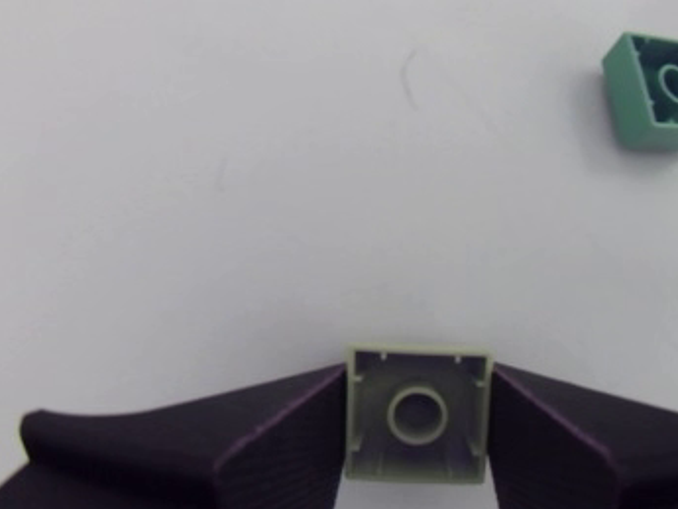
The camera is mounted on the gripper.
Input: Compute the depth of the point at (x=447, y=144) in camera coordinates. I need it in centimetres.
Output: ~12.2 cm
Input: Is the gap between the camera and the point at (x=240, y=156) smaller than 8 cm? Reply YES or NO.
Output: NO
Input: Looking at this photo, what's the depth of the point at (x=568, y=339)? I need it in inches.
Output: ~4.4 in
